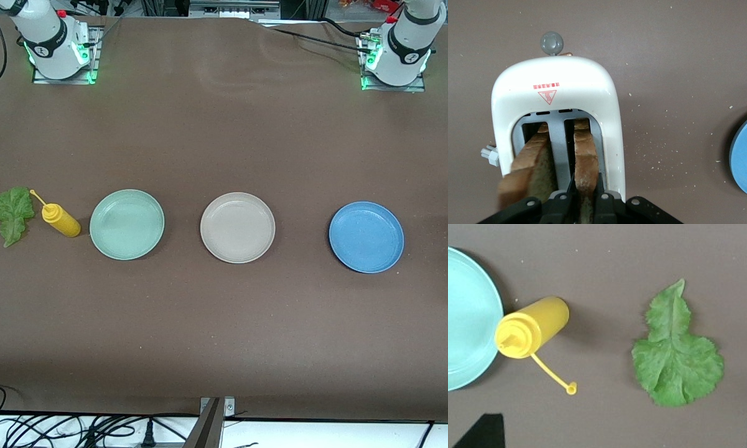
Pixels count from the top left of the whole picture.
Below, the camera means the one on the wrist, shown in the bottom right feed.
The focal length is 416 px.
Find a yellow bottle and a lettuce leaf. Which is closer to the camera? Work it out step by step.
Yellow bottle: pixel (532, 328), depth ≈ 41.8 cm
Lettuce leaf: pixel (676, 359), depth ≈ 55.3 cm
Compare the depths: 41.8 < 55.3
Closer to the camera: yellow bottle
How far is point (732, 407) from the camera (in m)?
0.570
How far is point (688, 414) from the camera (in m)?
0.572
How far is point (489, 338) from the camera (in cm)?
55.2
